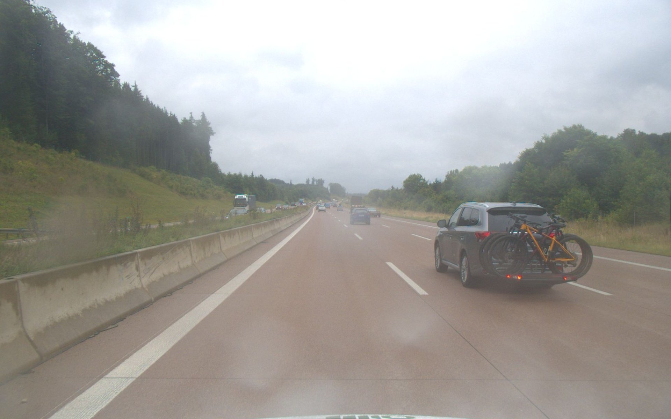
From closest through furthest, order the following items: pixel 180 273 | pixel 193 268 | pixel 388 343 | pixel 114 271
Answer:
pixel 388 343 → pixel 114 271 → pixel 180 273 → pixel 193 268

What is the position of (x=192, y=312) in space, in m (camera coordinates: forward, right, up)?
(8.10, -2.13, -1.46)

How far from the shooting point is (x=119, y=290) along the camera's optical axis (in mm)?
7960

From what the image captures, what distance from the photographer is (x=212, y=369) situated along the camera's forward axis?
5.42 m

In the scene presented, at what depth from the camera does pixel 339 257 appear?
17.6m

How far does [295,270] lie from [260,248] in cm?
719

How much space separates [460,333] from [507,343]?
679 millimetres

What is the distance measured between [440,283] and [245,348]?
20.4 ft

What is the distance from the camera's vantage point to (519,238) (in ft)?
29.4

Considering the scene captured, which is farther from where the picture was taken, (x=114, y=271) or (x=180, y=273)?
(x=180, y=273)

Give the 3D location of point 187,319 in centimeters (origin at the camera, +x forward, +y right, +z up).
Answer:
(774, -210, -148)

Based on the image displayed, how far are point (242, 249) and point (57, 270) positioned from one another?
494 inches

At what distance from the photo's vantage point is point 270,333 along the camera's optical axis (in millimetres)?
6875

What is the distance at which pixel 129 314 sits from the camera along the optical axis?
307 inches

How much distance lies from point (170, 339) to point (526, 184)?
6989 cm

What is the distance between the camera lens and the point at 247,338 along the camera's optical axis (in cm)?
664

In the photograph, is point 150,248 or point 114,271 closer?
point 114,271

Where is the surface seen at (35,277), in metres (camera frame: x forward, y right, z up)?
(5.78, -3.13, -0.69)

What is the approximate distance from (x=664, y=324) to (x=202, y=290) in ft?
24.3

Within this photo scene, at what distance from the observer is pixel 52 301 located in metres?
6.04

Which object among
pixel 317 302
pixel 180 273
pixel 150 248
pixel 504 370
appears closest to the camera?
pixel 504 370

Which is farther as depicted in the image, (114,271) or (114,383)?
(114,271)

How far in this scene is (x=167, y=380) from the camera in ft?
16.2
